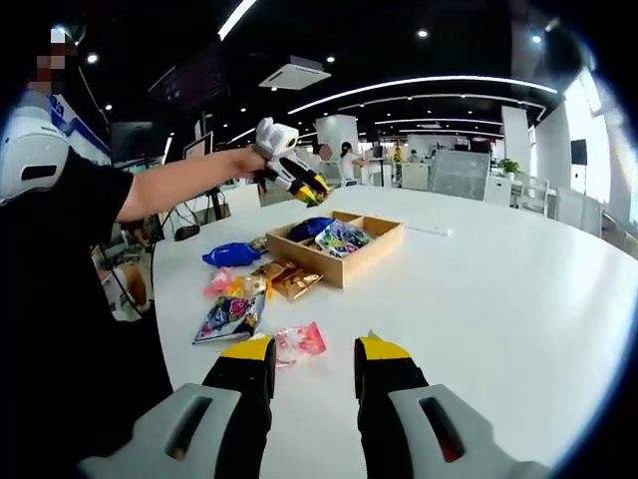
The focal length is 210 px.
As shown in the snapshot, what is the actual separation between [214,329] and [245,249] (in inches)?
7.45

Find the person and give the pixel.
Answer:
[70, 298]

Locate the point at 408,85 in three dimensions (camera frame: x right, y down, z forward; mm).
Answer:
(2047, -3483, 3306)

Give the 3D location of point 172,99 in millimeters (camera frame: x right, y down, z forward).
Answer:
(-712, -723, 679)

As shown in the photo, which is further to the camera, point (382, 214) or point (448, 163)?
point (448, 163)

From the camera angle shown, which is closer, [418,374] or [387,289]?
[418,374]

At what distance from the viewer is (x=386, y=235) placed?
35.5 cm

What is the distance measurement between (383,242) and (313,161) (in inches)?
134.52

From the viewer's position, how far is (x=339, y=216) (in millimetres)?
520

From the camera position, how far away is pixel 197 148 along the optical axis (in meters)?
0.833

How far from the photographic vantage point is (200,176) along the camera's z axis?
36.9 centimetres

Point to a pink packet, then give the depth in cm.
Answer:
[299, 342], 18.1 cm

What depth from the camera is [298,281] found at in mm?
303

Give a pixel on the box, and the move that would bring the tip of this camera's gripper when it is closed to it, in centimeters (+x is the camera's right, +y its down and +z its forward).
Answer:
(361, 256), offset (5.8, -3.5, 18.4)

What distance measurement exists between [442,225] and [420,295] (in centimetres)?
33.6

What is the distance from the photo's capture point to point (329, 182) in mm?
3321

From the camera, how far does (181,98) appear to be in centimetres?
66.8

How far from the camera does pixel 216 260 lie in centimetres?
37.2

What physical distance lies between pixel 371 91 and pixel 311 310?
540.0 cm

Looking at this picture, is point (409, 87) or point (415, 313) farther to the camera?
point (409, 87)
